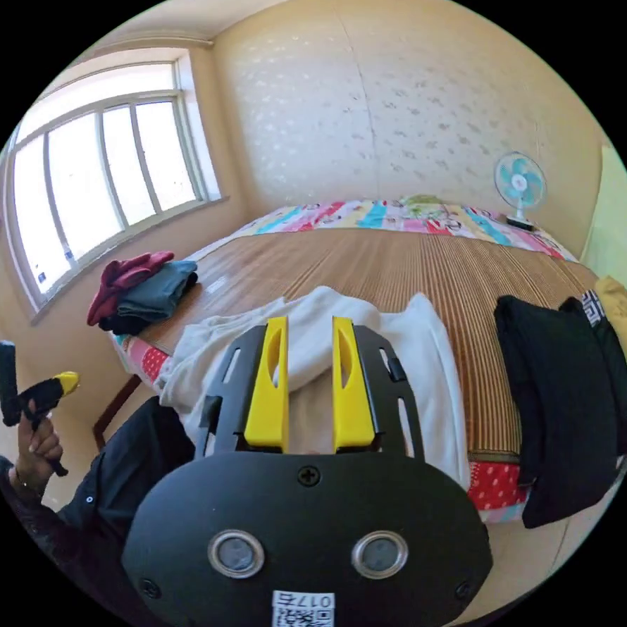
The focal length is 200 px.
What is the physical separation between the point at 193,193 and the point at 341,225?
66.90 inches

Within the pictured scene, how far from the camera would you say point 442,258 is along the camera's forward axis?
21.15 inches

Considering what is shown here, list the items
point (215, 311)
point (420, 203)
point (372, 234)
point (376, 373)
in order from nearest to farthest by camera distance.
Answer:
point (376, 373)
point (215, 311)
point (372, 234)
point (420, 203)

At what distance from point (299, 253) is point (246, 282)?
0.23 meters

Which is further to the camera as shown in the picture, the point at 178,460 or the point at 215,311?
the point at 215,311

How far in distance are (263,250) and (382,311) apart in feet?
2.06

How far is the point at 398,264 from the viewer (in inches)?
21.00

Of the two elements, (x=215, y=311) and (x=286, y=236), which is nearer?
(x=215, y=311)

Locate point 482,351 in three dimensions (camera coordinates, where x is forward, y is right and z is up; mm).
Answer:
(256, 282, -59)

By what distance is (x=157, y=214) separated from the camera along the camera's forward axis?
4.259 ft

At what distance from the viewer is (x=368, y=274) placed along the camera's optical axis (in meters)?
0.51

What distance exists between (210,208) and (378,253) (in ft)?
5.70

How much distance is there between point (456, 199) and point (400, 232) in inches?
35.92

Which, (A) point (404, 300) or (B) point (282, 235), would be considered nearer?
(A) point (404, 300)

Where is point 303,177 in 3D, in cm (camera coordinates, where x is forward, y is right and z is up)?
(153.2, -8.5, 120.0)

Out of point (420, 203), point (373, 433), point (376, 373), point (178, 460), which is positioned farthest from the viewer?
point (420, 203)

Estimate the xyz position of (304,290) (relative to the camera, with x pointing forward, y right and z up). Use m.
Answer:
(0.486, -0.022, 0.057)

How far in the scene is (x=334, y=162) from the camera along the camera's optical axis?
52.91 inches

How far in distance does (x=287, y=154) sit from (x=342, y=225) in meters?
1.15

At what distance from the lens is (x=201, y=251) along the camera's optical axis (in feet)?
3.63

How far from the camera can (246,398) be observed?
0.07 m

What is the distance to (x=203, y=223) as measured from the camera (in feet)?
5.14

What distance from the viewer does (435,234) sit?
0.71 metres
